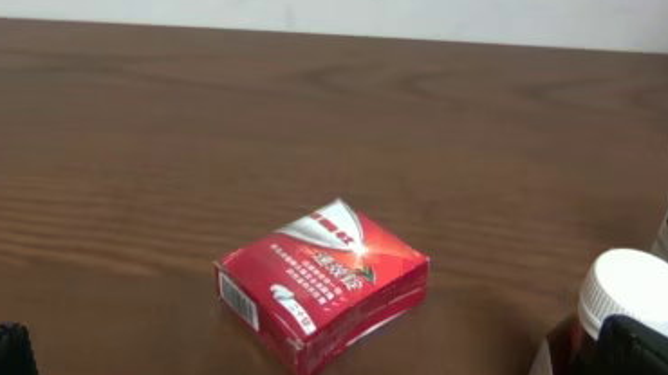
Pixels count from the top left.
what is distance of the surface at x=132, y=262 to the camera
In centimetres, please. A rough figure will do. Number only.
34
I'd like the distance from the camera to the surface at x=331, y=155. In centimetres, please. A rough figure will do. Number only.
44
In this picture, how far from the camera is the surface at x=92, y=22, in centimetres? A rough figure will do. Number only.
62
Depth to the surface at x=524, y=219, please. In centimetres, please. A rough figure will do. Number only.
39
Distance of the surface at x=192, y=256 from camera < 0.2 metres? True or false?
False
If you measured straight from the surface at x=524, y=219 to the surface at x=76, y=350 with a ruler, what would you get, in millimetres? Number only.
277
